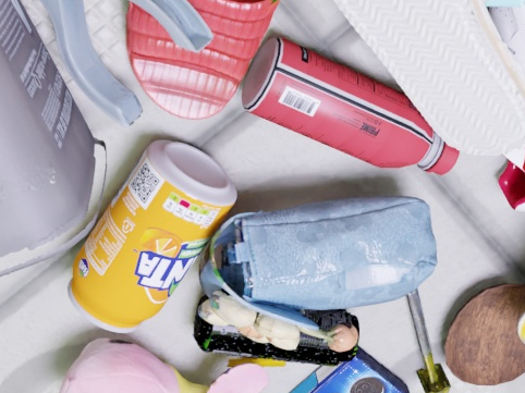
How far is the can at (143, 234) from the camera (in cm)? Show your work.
Opposite edges: (205, 152), (91, 320)
Real span ≈ 15.8 cm
Span in the image = sqrt((205 - 91)^2 + (320 - 152)^2) = 203 px
Focal length ≈ 1000 px
Depth = focal length * real span / span in the image = 1000 * 15.8 / 203 = 77.8 cm
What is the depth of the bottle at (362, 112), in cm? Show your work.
Opposite edges: (248, 67), (457, 156)
Real span ≈ 17.7 cm
Span in the image = sqrt((457 - 248)^2 + (156 - 67)^2) = 227 px
Depth = focal length * real span / span in the image = 1000 * 17.7 / 227 = 78.0 cm
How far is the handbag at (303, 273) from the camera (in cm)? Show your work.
Opposite edges: (201, 285), (436, 252)
Real span ≈ 18.9 cm
Span in the image = sqrt((436 - 201)^2 + (285 - 252)^2) = 237 px
Depth = focal length * real span / span in the image = 1000 * 18.9 / 237 = 79.7 cm
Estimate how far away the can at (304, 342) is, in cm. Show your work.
Opposite edges: (193, 324), (358, 346)
Real span ≈ 14.2 cm
Span in the image = sqrt((358 - 193)^2 + (346 - 324)^2) = 166 px
Depth = focal length * real span / span in the image = 1000 * 14.2 / 166 = 85.5 cm
